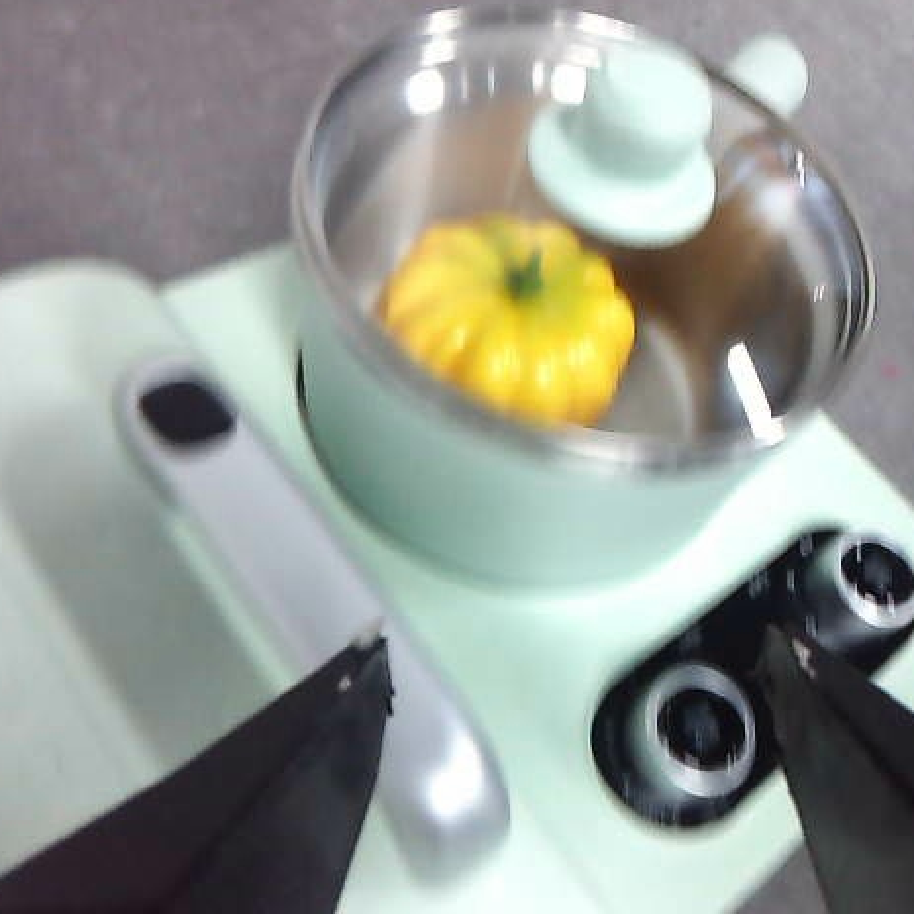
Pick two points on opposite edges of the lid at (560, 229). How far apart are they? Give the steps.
Real size ≈ 15.8 cm
Edge pixels: (299, 166), (872, 305)
Apparent size = sqrt((872 - 299)^2 + (305 - 166)^2) = 590 px
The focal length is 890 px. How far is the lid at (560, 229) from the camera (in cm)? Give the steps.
Depth = focal length * real size / apparent size = 890 * 15.8 / 590 = 23.8 cm
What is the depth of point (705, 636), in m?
0.281
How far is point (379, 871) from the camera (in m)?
0.194
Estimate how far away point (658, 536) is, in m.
0.254
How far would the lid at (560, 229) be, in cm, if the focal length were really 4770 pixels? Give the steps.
Depth = focal length * real size / apparent size = 4770 * 15.8 / 590 = 127.7 cm
